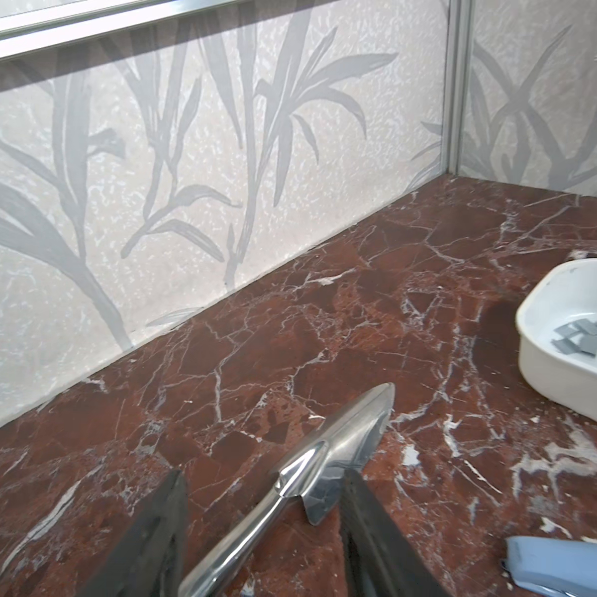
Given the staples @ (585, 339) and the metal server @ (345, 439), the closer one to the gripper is the metal server.
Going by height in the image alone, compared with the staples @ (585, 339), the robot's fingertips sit lower.
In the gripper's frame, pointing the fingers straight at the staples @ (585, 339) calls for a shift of 13.6 inches to the right and 4.3 inches down.
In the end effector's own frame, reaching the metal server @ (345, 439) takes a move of 3.2 inches to the right, 6.7 inches down and 6.6 inches forward.
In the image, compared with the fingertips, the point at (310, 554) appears lower.
